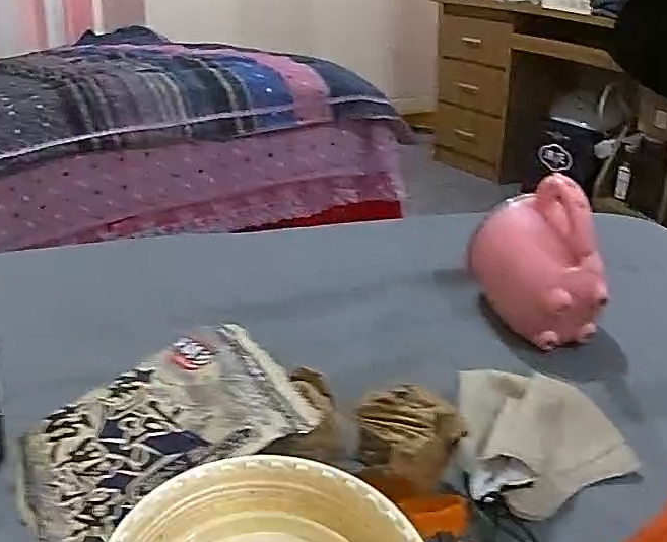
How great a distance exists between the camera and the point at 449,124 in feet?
8.62

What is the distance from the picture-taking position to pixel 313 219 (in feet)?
4.42

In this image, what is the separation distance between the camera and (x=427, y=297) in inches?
15.77

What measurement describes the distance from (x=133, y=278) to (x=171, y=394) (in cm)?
18.1

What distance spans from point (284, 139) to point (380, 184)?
268mm

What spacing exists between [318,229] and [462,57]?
2.23 m

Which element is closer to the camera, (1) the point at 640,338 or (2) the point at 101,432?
(2) the point at 101,432

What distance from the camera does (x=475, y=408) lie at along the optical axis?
0.28m

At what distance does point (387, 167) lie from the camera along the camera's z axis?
1.40m

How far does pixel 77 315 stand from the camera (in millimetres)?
364

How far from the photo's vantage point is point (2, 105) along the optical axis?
1029mm

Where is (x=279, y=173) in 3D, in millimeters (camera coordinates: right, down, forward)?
(-105, -199, 1260)

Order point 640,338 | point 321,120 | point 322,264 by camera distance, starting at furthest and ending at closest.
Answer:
point 321,120, point 322,264, point 640,338

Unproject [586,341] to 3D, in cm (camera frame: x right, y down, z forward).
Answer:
(15.7, 3.8, 36.5)

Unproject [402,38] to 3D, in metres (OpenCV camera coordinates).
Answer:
(0.367, -1.200, 3.055)

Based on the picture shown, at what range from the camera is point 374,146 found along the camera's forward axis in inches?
53.83

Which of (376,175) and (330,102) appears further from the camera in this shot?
(376,175)

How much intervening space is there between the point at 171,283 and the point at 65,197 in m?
0.73

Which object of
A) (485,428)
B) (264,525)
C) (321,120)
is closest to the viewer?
(264,525)

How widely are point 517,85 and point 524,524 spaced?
2350mm

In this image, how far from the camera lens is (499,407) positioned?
27.6cm

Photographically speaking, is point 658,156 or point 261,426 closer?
point 261,426

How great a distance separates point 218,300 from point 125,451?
0.16m
